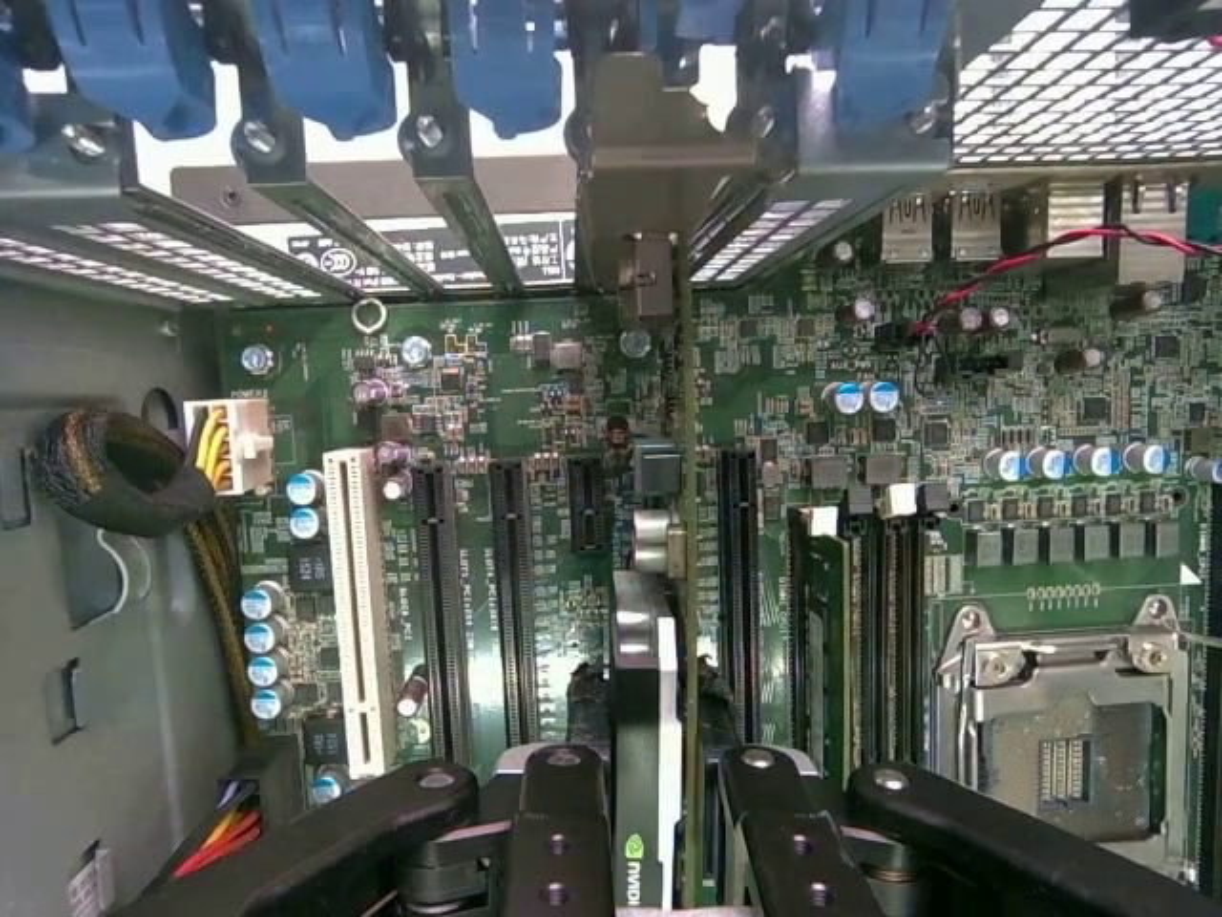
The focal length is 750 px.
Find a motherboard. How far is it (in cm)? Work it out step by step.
Position in the image: (951, 526)
Opposite edges: (242, 561), (1209, 571)
Size in the image = √((1209 − 242)² + (571 − 561)²) = 967 px
True size ≈ 27.4 cm
Distance from the camera = focal length × true size ÷ size in the image = 750 × 27.4 ÷ 967 = 21.3 cm
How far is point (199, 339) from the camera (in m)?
0.195
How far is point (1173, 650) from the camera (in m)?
0.215
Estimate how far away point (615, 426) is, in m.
0.204
